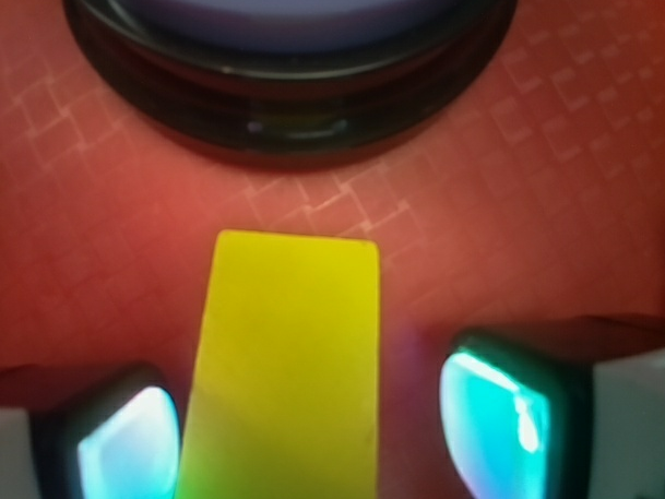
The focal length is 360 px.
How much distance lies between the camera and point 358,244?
6.5 cm

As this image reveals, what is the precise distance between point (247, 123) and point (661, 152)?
0.305 ft

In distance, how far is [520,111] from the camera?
75 millimetres

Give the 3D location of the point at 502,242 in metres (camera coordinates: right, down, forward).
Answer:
(0.035, -0.001, 0.074)

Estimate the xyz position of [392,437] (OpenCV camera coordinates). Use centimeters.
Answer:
(1.2, 3.8, 7.1)

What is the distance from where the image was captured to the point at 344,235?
71mm

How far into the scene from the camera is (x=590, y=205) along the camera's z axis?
7.7cm

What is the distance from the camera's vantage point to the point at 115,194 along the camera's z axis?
0.067 metres

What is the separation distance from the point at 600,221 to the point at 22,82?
12.6 cm

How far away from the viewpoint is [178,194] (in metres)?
0.068

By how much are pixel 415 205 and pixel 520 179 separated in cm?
2.3

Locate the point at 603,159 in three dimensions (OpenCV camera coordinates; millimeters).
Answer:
(59, -20, 77)

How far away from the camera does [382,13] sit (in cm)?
4.4

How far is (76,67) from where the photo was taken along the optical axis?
0.219 feet

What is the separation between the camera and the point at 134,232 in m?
0.067

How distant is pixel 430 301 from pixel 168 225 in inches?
2.11

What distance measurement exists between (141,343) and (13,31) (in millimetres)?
72

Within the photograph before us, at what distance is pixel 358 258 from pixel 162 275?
3.8cm
